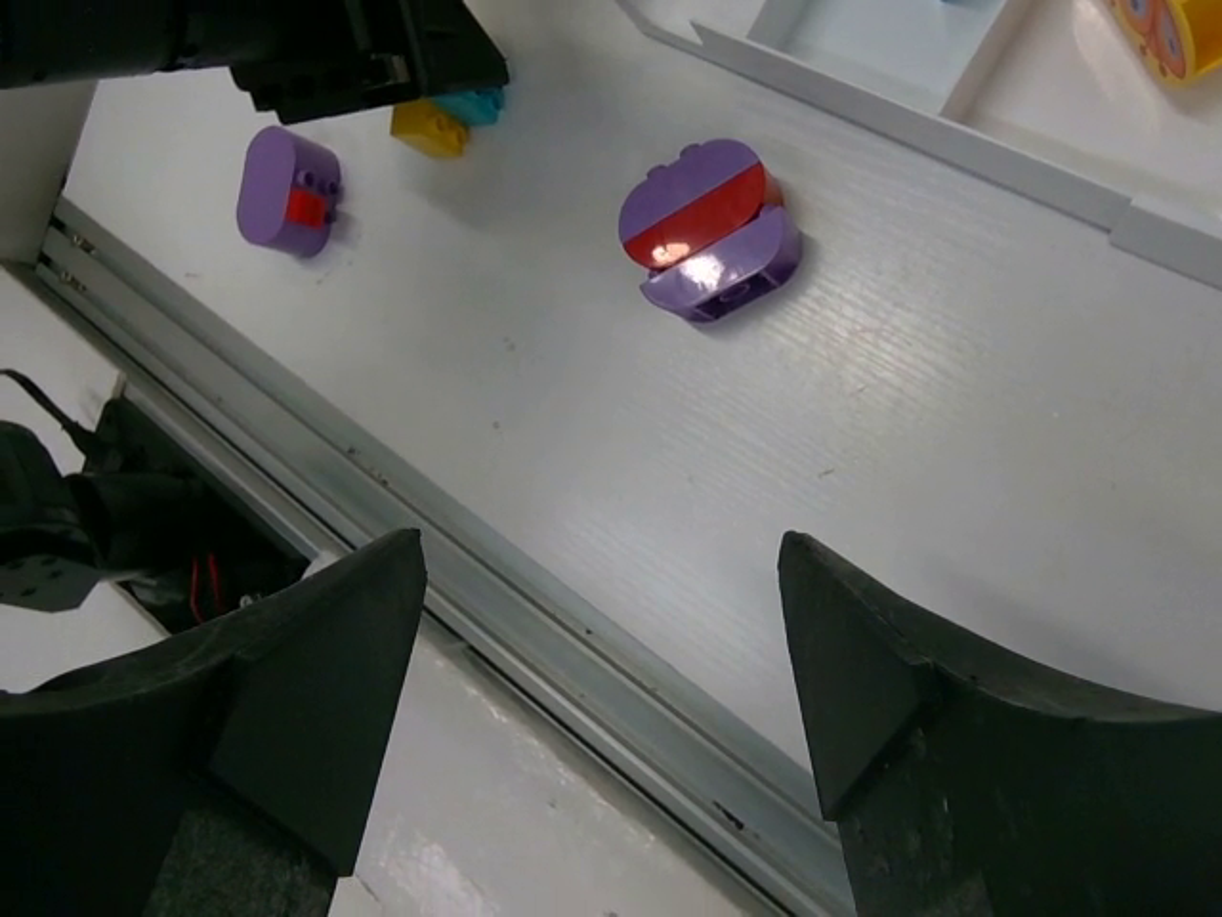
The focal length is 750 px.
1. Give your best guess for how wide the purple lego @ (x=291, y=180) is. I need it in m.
Best guess: 0.048 m.
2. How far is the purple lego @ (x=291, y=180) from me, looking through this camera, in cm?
38.5 cm.
